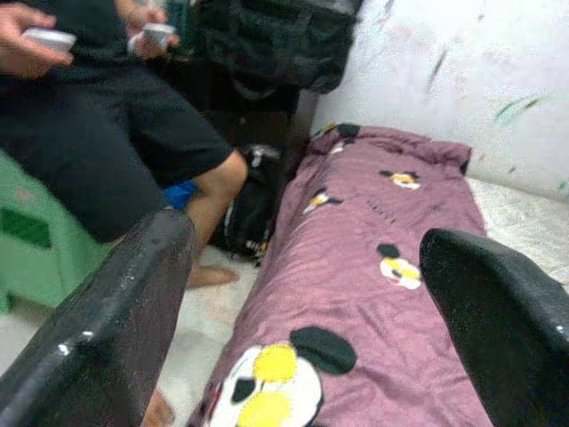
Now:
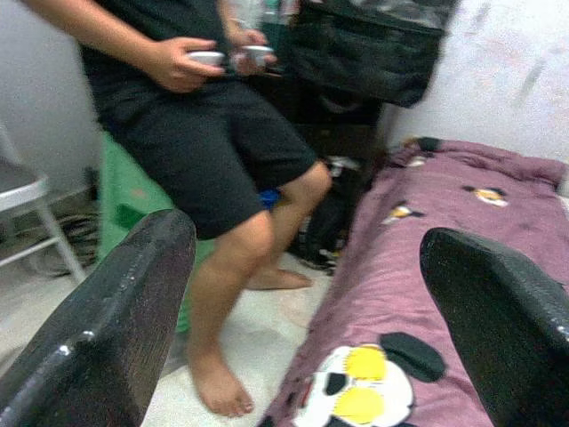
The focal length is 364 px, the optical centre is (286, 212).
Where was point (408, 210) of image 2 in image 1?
[326, 197]
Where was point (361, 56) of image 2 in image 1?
[273, 39]
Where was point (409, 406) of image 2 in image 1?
[317, 404]
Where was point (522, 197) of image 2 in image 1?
[433, 179]
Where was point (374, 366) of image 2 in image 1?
[283, 365]
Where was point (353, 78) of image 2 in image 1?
[266, 63]
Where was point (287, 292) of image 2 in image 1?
[211, 289]
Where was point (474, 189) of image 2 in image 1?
[390, 173]
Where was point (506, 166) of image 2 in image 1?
[419, 150]
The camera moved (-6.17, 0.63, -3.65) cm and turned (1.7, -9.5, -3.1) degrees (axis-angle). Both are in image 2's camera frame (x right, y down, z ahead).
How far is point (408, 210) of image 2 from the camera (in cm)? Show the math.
Match in image 1: (326, 197)
Lens distortion: small
Corrected for the turn = (326, 197) rotated by (-1.7, 9.5, 3.1) degrees = (389, 211)
Shift in x = 389 - 408 = -19 px
Pixels from centre = 389 - 286 = 103 px
Depth = (focal length × move right - pixels from centre × move ahead) / shift = (364 × (-6.17) - 103 × (-3.65)) / (-19) = (-2245.88 - (-375.95)) / (-19) = -1869.93 / (-19) = 98.4 cm
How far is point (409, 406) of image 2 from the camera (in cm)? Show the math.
Match in image 1: (317, 404)
Lens distortion: small
Corrected for the turn = (317, 404) rotated by (-1.7, 9.5, 3.1) degrees = (369, 426)
Shift in x = 369 - 409 = -40 px
Pixels from centre = 369 - 286 = 83 px
Depth = (focal length × move right - pixels from centre × move ahead) / shift = (364 × (-6.17) - 83 × (-3.65)) / (-40) = (-2245.88 - (-302.95)) / (-40) = -1942.93 / (-40) = 48.6 cm
